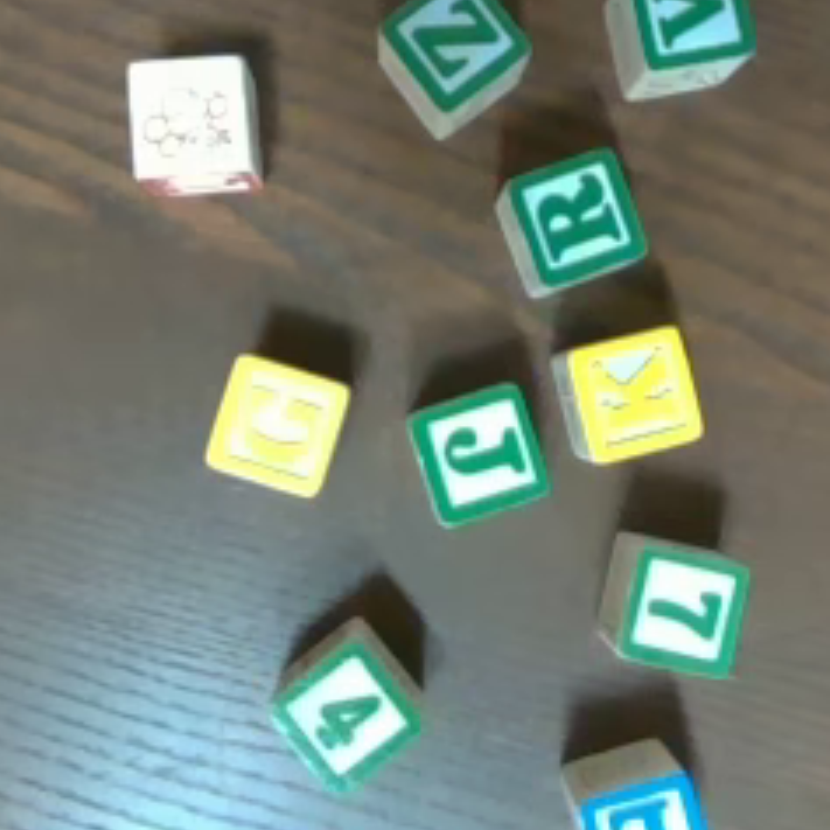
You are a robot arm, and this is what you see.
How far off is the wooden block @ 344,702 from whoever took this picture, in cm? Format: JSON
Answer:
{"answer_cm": 28.7}
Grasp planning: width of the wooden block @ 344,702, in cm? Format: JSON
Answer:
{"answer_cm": 3.3}
